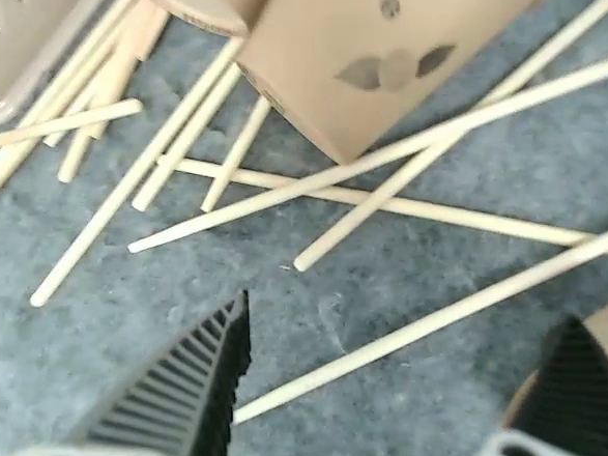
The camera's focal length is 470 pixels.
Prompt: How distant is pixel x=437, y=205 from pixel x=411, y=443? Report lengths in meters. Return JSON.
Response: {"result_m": 0.080}

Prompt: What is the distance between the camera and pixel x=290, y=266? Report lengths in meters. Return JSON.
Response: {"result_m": 0.163}

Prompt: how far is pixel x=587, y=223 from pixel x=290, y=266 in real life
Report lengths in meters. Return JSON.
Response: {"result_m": 0.097}

